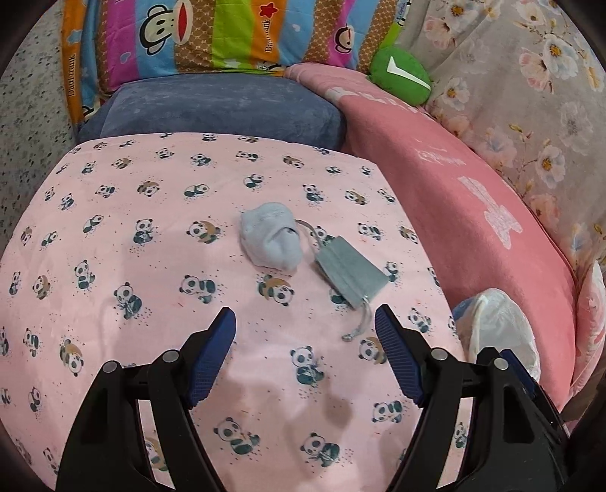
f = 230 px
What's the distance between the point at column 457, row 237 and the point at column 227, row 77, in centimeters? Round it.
Straight line: 89 cm.
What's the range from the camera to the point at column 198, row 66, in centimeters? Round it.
Looks like 59 cm.
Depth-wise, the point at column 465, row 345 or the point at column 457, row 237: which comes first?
The point at column 465, row 345 is closest.
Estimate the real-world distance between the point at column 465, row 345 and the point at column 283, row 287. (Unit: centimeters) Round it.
approx 26 cm
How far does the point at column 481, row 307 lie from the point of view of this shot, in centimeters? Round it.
Estimated at 27 cm.
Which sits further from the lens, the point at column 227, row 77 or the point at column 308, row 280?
It's the point at column 227, row 77.
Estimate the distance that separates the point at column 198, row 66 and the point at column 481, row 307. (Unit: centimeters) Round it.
That's roughly 104 cm.
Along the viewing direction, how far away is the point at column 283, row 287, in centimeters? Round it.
Its depth is about 23 cm.
